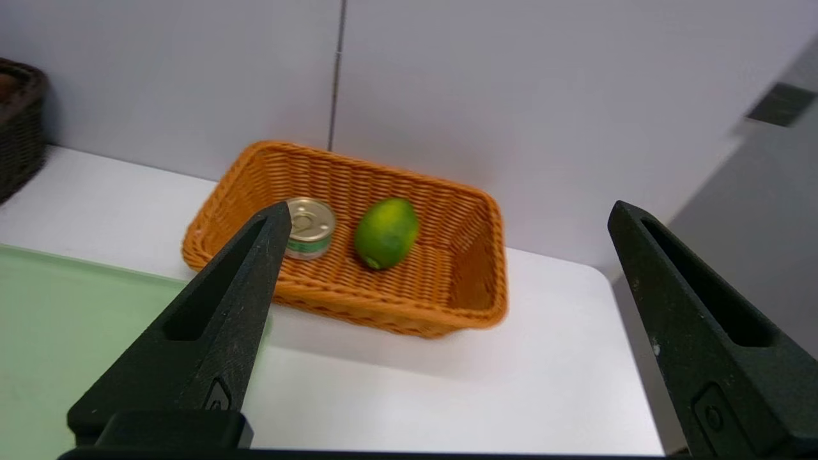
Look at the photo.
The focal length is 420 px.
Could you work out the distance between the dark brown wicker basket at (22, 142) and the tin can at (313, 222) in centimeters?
31.7 centimetres
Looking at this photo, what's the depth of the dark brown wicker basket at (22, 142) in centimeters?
43.5 centimetres
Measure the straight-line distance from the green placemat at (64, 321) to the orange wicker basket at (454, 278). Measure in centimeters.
38.2 centimetres
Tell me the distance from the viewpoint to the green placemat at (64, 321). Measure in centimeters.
36.9 centimetres
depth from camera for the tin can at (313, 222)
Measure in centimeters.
45.2 centimetres
